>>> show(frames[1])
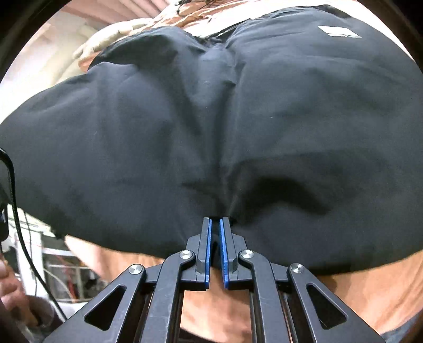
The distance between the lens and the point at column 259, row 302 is 5 cm.
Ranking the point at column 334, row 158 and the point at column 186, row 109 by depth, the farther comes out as the point at column 186, row 109.
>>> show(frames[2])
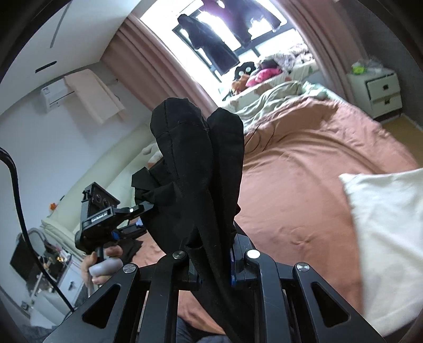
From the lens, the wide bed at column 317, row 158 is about 50 cm away.
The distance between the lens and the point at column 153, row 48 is 120 cm.
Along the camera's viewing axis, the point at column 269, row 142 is 79 cm out.
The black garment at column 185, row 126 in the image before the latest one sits 14 cm from the camera.
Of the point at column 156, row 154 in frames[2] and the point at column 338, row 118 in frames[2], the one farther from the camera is the point at column 156, row 154 in frames[2].
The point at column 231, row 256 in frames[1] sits 7 cm from the camera.
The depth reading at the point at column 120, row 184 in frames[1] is 15 cm.
